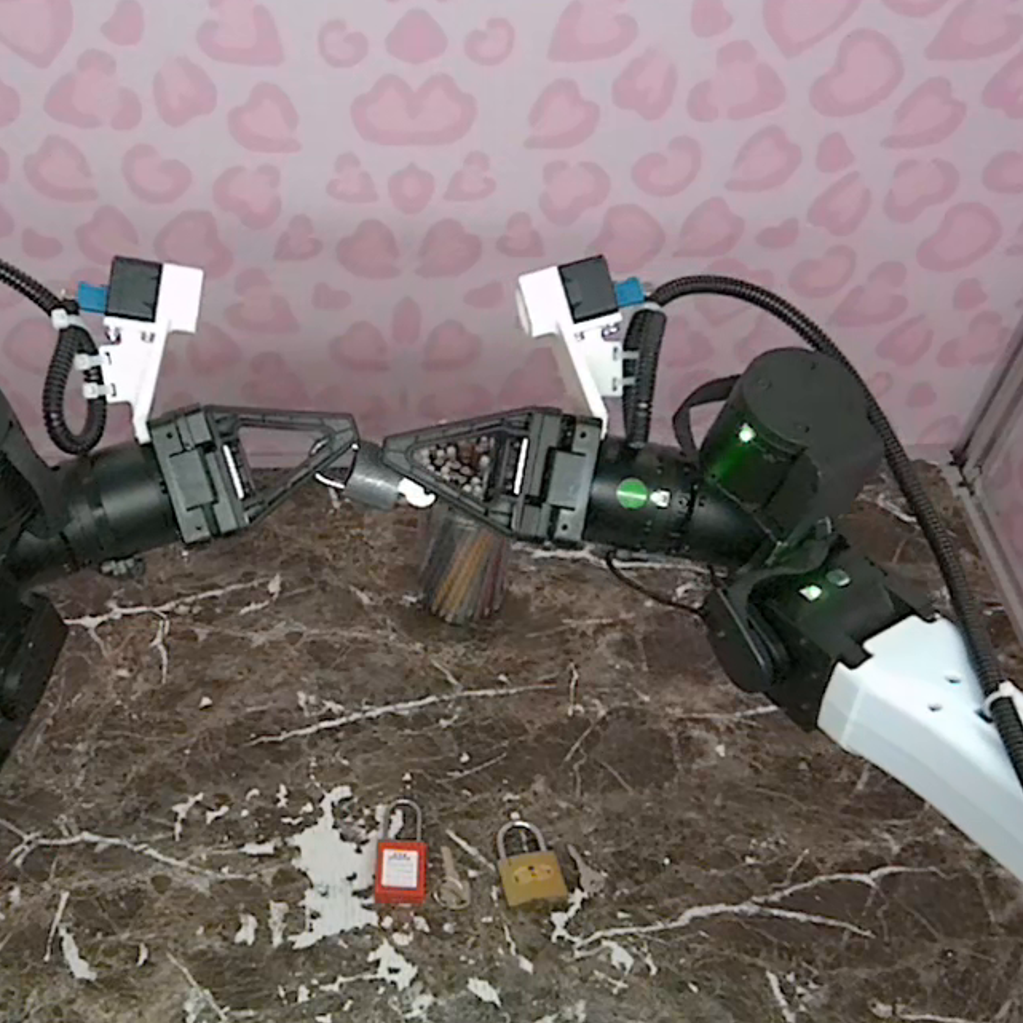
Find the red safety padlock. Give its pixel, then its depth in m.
(404, 872), 0.925 m
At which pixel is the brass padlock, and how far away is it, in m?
(532, 875), 0.929 m
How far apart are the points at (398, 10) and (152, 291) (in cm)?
46.8
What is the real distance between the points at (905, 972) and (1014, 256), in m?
0.64
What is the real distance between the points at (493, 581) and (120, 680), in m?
0.35
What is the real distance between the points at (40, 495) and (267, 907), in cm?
50.5
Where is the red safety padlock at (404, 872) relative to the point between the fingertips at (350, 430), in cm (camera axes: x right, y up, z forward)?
4.3, -30.9, 30.3
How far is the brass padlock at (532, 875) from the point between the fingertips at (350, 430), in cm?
46.1
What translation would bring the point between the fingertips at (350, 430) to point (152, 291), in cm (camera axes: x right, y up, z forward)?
-9.8, 6.5, -3.3
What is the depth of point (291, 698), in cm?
105.3
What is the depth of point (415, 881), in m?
0.92
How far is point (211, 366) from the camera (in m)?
1.18
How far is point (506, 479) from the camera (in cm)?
59.4
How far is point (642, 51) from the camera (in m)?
0.95
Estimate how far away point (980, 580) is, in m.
1.14
